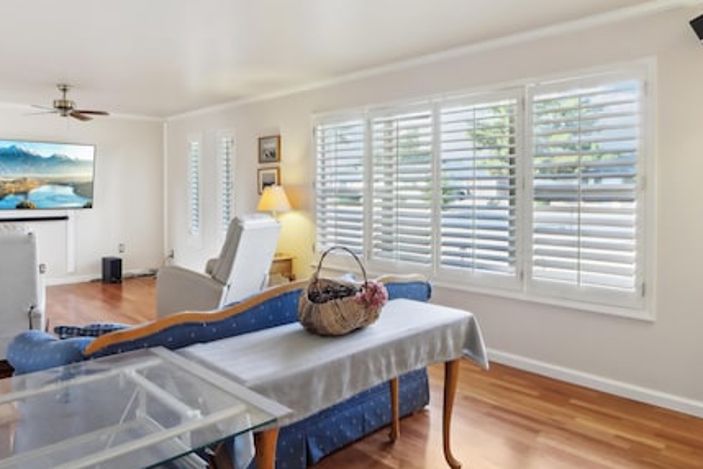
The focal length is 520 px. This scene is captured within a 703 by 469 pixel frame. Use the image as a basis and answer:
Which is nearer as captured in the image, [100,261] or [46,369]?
[46,369]

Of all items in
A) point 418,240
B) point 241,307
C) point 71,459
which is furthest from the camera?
point 418,240

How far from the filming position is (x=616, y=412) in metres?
3.28

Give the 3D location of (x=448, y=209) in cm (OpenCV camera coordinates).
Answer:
(75, -21, 421)

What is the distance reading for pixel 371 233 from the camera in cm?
480

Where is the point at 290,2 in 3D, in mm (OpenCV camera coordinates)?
(-361, -1370, 2929)

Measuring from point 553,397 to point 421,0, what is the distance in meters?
2.55

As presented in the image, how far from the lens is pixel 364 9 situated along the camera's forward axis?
3.08 meters

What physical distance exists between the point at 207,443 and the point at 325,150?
4.23 m

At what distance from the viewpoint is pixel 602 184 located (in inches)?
134

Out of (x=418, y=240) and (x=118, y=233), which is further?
(x=118, y=233)

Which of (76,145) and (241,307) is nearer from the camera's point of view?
(241,307)

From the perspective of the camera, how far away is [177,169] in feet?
24.7

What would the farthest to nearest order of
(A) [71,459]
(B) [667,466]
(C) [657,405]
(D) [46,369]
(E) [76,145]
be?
(E) [76,145] > (C) [657,405] > (B) [667,466] > (D) [46,369] > (A) [71,459]

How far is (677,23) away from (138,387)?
11.2 feet

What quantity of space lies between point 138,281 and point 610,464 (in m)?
6.10

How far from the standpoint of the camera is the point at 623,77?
329 cm

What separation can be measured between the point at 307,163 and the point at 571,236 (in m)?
2.75

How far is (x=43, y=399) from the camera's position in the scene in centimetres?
140

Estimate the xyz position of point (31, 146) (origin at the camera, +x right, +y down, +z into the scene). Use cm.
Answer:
(-417, -114, 632)

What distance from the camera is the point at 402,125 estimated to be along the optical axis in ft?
14.6

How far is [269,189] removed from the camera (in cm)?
541

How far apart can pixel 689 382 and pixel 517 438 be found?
116cm
